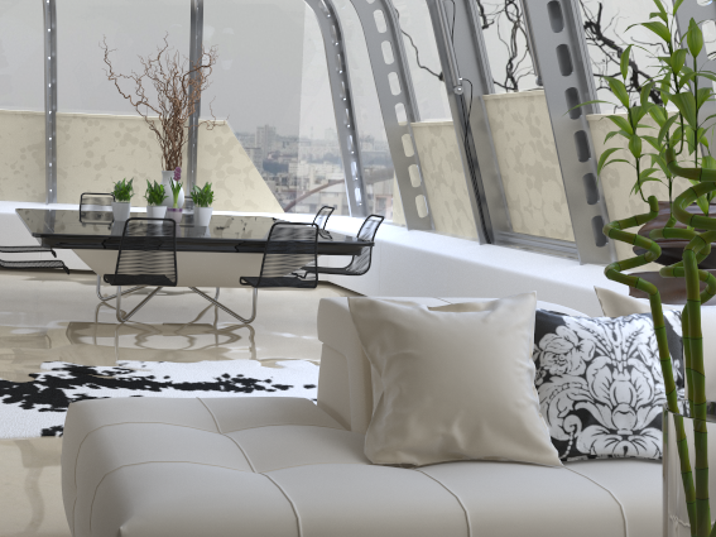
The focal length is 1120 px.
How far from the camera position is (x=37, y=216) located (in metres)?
9.19

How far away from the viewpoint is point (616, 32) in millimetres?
7115

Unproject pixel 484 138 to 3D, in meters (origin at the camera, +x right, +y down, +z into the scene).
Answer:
(1.00, -1.04, 9.01)

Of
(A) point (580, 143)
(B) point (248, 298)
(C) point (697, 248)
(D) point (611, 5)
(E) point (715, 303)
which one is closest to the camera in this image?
(C) point (697, 248)

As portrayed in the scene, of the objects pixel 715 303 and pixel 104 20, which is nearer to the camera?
pixel 715 303

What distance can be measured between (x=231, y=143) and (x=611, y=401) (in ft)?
29.6

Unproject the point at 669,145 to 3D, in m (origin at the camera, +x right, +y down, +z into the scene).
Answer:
(0.61, -0.24, 2.24)

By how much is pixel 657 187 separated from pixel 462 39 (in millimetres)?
2417

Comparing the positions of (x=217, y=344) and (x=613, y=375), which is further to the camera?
(x=217, y=344)

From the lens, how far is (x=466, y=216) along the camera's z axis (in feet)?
32.5

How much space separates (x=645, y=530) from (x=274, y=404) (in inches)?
52.7

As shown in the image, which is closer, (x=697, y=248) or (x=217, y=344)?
(x=697, y=248)

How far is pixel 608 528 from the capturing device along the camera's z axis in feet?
10.2

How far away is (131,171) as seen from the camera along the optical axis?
1212 cm

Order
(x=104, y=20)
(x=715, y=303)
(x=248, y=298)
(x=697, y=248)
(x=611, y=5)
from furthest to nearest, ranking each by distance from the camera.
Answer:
(x=104, y=20), (x=248, y=298), (x=611, y=5), (x=715, y=303), (x=697, y=248)

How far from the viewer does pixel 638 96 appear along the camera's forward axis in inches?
280

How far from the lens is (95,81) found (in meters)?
11.8

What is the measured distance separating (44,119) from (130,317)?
12.4 feet

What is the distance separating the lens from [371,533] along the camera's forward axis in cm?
290

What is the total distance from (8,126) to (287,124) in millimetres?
3032

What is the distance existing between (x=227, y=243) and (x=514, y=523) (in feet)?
17.0

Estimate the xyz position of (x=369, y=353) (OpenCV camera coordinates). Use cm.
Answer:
(3, 26, 356)

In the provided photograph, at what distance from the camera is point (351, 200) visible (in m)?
12.3
